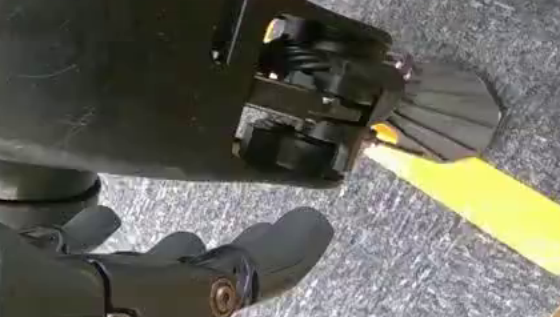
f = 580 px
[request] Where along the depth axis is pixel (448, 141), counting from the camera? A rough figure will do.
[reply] 72 cm
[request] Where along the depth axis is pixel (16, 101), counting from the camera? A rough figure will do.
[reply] 22 cm
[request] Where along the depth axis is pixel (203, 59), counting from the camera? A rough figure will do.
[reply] 26 cm
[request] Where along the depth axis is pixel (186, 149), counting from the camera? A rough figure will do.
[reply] 27 cm
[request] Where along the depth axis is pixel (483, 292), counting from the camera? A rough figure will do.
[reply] 73 cm
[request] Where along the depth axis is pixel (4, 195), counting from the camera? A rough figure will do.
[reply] 24 cm
